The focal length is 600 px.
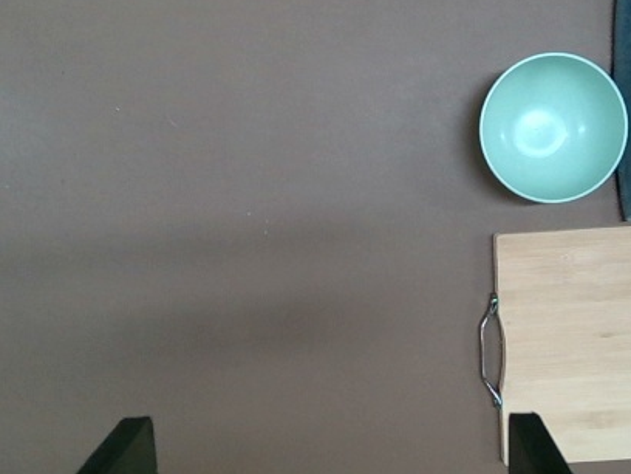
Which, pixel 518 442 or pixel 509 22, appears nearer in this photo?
pixel 518 442

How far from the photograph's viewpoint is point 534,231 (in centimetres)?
57.5

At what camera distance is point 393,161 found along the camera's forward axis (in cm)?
57.8

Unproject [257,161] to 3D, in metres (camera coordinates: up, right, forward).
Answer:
(0.074, -0.056, 0.590)

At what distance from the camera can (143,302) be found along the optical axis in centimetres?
62.0

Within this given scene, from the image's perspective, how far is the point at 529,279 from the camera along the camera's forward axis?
22.51 inches

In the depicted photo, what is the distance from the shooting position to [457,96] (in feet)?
1.85

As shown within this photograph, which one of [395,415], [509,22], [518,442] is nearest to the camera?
[518,442]

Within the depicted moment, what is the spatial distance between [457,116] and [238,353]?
1.050ft

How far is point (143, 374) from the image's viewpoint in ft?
2.07

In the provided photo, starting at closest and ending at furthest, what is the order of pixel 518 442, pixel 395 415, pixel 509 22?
pixel 518 442 → pixel 509 22 → pixel 395 415

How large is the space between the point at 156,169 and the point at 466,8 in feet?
1.11

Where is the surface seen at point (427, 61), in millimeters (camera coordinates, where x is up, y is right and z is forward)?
(169, 108, 562)

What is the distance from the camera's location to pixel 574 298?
570mm

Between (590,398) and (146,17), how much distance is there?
1.880ft

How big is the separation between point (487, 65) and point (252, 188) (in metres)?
0.26

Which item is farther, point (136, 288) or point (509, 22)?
point (136, 288)

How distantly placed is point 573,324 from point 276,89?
0.37 meters

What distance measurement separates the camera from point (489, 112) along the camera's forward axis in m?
0.53

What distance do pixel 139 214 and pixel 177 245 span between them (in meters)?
0.05

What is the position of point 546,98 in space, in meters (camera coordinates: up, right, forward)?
(0.131, 0.218, 0.542)

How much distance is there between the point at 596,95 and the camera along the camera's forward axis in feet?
1.70
